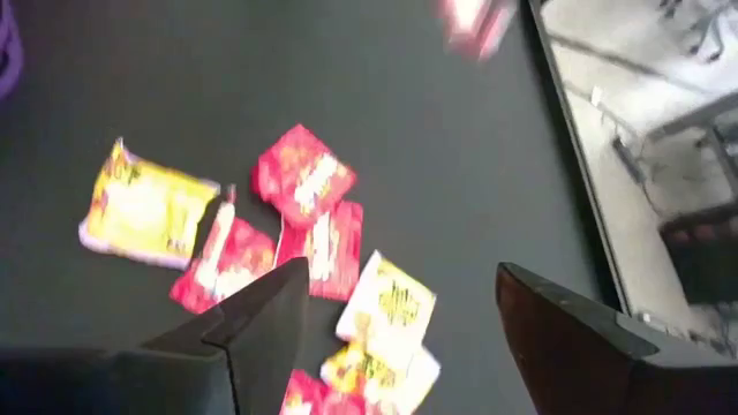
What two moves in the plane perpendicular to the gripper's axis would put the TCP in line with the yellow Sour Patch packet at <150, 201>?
0.165 metres left; 0.030 metres down

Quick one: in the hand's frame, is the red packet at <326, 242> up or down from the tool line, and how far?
0.080 metres down

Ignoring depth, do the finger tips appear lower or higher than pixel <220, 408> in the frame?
Higher

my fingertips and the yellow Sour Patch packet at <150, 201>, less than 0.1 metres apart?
No

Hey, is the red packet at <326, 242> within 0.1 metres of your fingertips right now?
No

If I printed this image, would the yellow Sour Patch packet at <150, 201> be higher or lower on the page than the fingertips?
Higher

